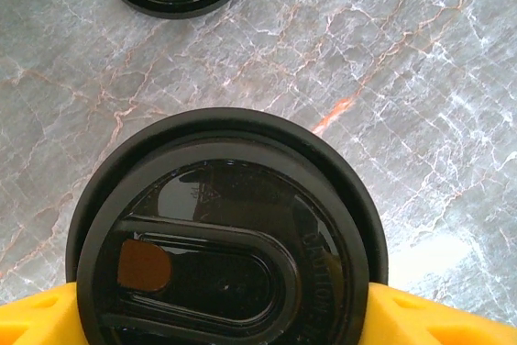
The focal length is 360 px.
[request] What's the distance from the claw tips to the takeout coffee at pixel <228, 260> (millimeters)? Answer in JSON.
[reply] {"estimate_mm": 14}
